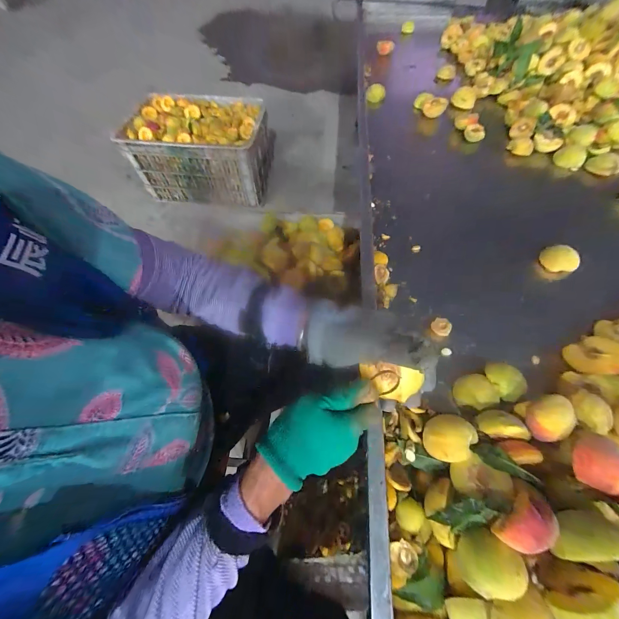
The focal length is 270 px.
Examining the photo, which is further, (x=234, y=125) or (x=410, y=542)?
(x=234, y=125)

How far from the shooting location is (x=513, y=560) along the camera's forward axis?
0.847ft

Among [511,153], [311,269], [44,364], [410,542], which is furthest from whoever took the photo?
[511,153]

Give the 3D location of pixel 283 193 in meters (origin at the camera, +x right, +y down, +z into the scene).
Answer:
(-0.155, -0.679, 1.586)

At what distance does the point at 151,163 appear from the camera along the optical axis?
1012 mm

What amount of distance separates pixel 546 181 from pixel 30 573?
1.05 m

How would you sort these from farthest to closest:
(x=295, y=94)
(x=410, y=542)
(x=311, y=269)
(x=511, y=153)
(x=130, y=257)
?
1. (x=295, y=94)
2. (x=511, y=153)
3. (x=311, y=269)
4. (x=410, y=542)
5. (x=130, y=257)

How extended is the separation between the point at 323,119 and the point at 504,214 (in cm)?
127.0

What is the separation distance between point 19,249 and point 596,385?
24.43 inches

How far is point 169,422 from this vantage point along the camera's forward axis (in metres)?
0.26

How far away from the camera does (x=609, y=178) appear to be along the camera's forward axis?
628mm

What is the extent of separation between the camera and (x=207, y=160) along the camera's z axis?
0.98 meters

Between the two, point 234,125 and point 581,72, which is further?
point 234,125

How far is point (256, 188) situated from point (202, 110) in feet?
1.20

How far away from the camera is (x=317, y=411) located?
268 millimetres

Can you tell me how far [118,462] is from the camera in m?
0.21

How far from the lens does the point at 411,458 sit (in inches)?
13.42

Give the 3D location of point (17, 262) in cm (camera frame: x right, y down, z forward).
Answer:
(-17.5, -2.8, 16.2)

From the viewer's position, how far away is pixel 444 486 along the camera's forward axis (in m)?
0.31

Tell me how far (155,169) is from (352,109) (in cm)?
111.7

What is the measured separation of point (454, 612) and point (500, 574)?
0.06 m

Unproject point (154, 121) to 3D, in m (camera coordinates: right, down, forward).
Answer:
(-0.602, -0.728, 1.046)
